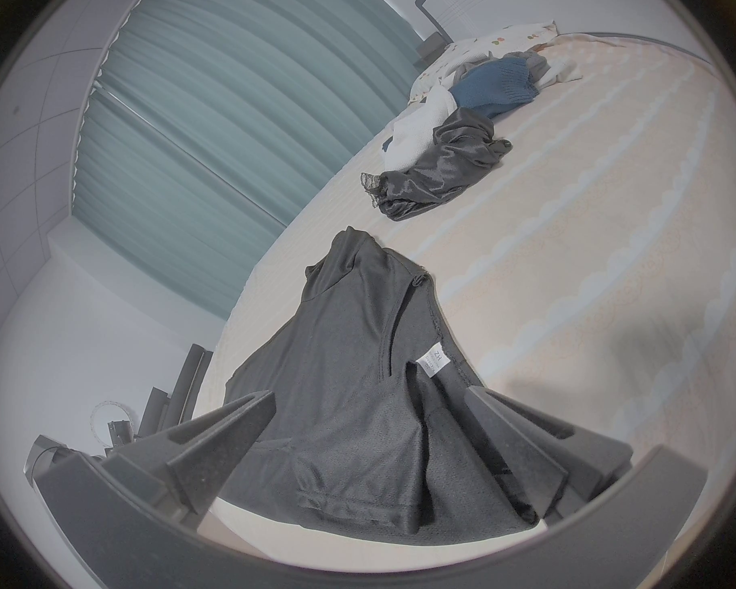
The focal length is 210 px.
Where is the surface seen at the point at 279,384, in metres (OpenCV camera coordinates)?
(-0.139, 0.142, 0.302)

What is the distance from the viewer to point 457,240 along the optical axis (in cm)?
20.7

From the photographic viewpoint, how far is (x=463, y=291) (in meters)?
0.17

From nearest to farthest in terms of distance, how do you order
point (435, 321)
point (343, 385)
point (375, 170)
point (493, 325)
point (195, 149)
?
1. point (493, 325)
2. point (435, 321)
3. point (343, 385)
4. point (375, 170)
5. point (195, 149)

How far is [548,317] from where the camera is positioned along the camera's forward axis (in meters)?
0.11

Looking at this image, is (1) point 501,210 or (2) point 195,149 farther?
(2) point 195,149

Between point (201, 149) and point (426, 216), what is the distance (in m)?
1.85

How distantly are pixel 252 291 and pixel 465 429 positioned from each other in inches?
43.68

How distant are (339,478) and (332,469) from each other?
0.039ft

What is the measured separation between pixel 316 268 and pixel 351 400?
280 mm

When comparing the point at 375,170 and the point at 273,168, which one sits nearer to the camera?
the point at 375,170

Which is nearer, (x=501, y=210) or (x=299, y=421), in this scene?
(x=501, y=210)

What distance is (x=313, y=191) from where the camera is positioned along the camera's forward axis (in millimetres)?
1478

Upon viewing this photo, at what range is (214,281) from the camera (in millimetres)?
1946

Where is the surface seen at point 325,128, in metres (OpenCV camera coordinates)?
(-0.289, -1.134, 1.175)

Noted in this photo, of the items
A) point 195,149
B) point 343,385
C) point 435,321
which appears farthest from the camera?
point 195,149

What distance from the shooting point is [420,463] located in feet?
0.38

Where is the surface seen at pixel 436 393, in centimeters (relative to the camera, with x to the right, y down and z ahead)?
(4.9, 7.1, 13.9)

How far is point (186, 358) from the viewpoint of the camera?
1.78m

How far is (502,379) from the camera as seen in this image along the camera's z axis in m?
0.12

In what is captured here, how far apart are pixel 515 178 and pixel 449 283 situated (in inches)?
5.69

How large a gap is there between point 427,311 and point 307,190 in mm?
1602

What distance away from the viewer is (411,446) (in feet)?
0.42
